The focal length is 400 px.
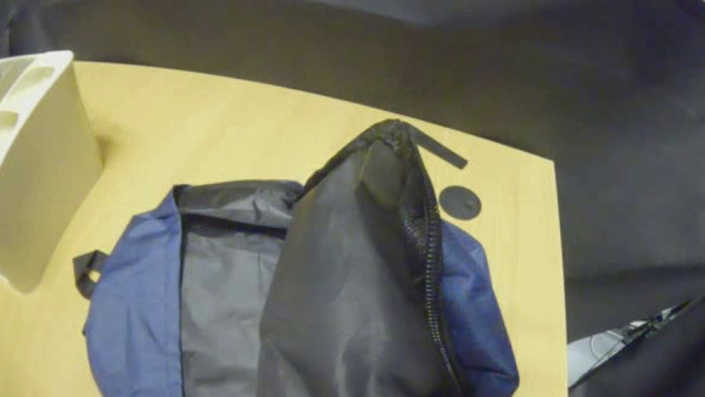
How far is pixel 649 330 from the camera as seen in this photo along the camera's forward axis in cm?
73.6

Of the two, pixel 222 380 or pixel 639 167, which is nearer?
pixel 222 380

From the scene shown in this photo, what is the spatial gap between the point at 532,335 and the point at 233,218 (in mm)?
349

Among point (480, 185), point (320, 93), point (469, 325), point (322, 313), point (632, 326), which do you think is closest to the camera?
point (469, 325)

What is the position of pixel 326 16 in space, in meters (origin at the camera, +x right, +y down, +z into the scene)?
(-0.050, -0.271, 0.480)

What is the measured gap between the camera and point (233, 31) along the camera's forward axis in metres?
0.545

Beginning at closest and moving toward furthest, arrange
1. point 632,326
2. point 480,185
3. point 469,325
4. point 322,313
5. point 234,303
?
point 469,325
point 322,313
point 234,303
point 480,185
point 632,326

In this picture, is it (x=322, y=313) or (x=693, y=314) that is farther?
(x=693, y=314)

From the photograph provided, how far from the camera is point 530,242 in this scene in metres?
0.466

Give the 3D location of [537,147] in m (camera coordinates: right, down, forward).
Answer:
(0.263, -0.093, 0.539)

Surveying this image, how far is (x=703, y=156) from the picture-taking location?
0.392m

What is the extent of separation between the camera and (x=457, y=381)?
12.8 centimetres

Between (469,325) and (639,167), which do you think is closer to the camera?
(469,325)

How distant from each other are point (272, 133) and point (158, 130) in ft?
0.582

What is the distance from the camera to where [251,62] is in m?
0.593

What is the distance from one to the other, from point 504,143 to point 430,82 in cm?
15.6

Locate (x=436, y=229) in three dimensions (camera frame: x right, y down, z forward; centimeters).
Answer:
(3.0, 1.2, 14.1)

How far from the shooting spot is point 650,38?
0.328m

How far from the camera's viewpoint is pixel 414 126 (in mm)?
582

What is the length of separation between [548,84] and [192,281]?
474 mm

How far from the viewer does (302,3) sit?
471 mm

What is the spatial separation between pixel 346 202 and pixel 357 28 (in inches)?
15.20

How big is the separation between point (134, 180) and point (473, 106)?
0.466 meters
